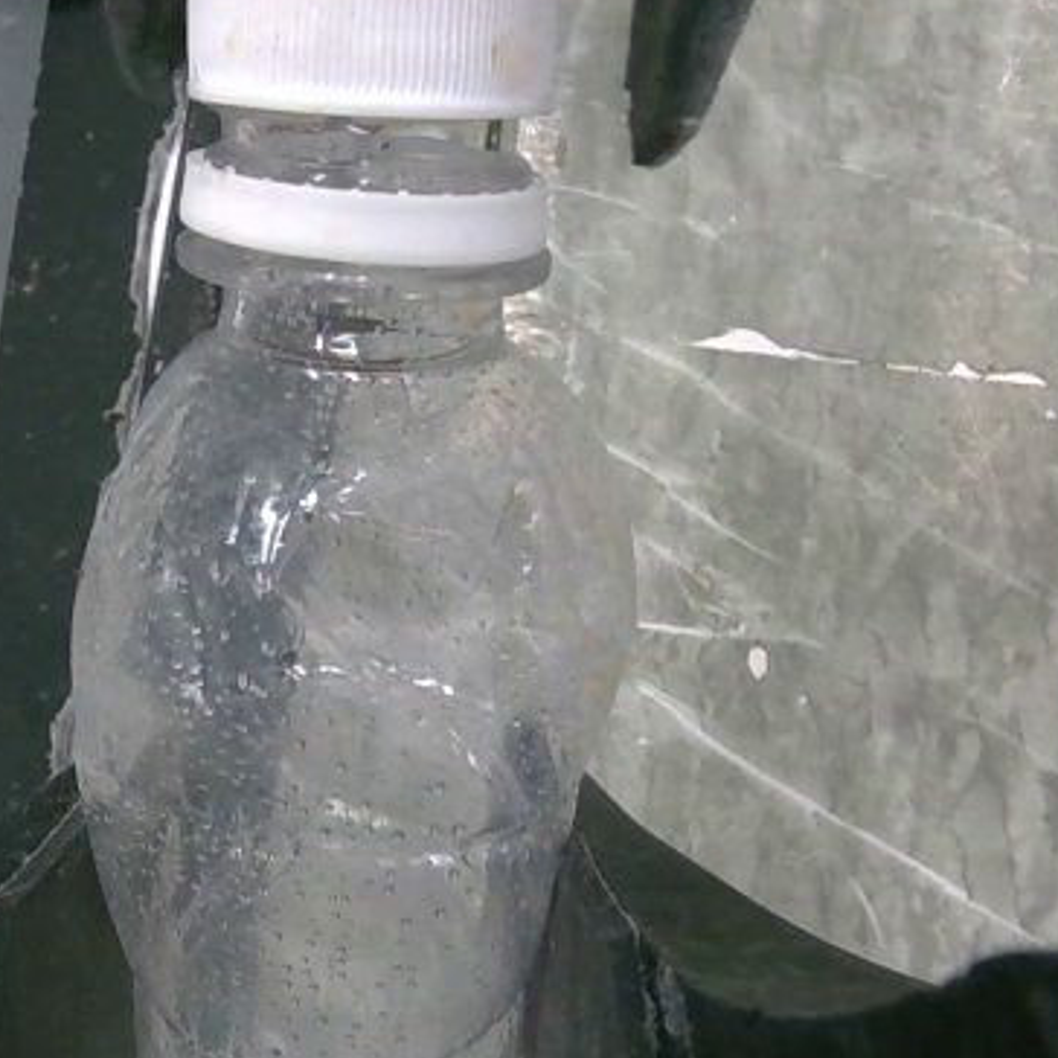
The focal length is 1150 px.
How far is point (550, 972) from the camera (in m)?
0.102
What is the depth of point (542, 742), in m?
0.097
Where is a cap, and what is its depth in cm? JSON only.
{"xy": [335, 21], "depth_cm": 7.9}
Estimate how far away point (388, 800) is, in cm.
9.2
